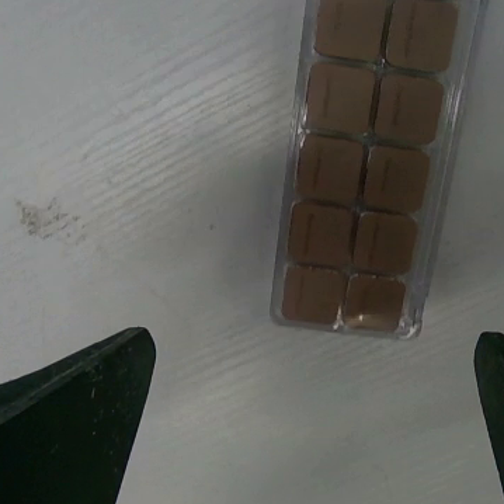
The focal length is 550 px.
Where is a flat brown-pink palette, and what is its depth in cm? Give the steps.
Position in the image: (375, 143)
Edges: (292, 116), (456, 137)
Size in pixels = √((456 − 292)² + (137 − 116)²) = 165 px
Physical size ≈ 5.2 cm
Distance from the camera = focal length × physical size ÷ size in pixels = 550 × 5.2 ÷ 165 = 17.3 cm
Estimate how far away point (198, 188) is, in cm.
17.9
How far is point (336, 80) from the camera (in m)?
0.160
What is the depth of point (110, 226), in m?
0.182
